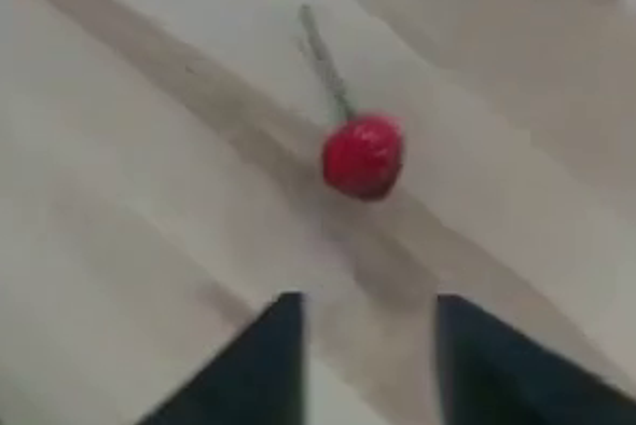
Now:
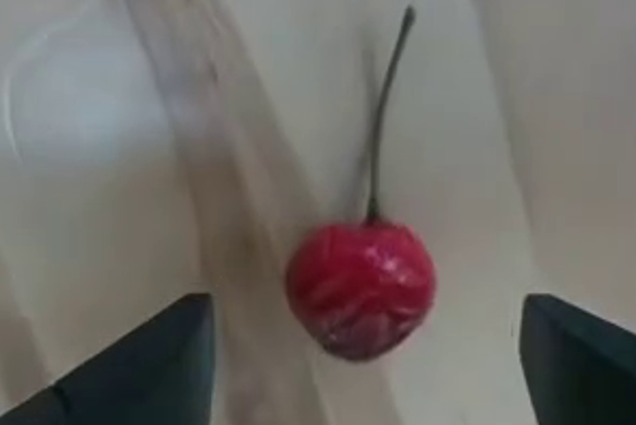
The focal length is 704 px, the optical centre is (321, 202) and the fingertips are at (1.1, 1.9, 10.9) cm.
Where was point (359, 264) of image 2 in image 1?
[356, 147]
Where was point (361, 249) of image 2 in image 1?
[350, 137]
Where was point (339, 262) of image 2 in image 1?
[345, 151]
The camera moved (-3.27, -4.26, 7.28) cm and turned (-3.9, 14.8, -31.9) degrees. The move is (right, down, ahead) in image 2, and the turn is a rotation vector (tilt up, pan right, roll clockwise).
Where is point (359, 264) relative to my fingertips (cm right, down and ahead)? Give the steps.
In image 1: (356, 147)
Lens distortion: small
With the camera's turn undone = (356, 147) rotated by (3.9, -14.8, 31.9) degrees = (219, 77)
Parallax in y = 77 - 264 = -187 px
Pixels from centre = 77 - 202 = -125 px
Depth = (focal length * move down - pixels from centre * move ahead) / parallax = (704 * (-4.26) - (-125) * 7.28) / (-187) = (-2999.04 - (-910)) / (-187) = -2089.04 / (-187) = 11.2 cm
Right of the camera = (x - centre x) * depth / focal length = (359 - 321) * 11.2 / 704 = 0.6 cm
Down from the camera = (y - centre y) * depth / focal length = (264 - 202) * 11.2 / 704 = 1.0 cm
From the fingertips = (right, down, depth) - fingertips = (0.6, 1.0, 11.2) - (1.1, 1.9, 10.9) = (-0.5, -0.9, 0.3) cm
Is that point where the fingertips would close? maybe
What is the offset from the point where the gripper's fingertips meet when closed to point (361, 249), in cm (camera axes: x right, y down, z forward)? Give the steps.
In image 1: (350, 137)
Lens distortion: small
With the camera's turn undone = (350, 137) rotated by (3.9, -14.8, 31.9) degrees = (219, 65)
Parallax in y = 65 - 249 = -184 px
Pixels from centre = 65 - 202 = -137 px
Depth = (focal length * move down - pixels from centre * move ahead) / parallax = (704 * (-4.26) - (-137) * 7.28) / (-184) = (-2999.04 - (-997.36)) / (-184) = -2001.68 / (-184) = 10.9 cm
Right of the camera = (x - centre x) * depth / focal length = (361 - 321) * 10.9 / 704 = 0.6 cm
Down from the camera = (y - centre y) * depth / focal length = (249 - 202) * 10.9 / 704 = 0.7 cm
From the fingertips = (right, down, depth) - fingertips = (0.6, 0.7, 10.9) - (1.1, 1.9, 10.9) = (-0.5, -1.2, 0.0) cm
Is that point where the fingertips would close? maybe
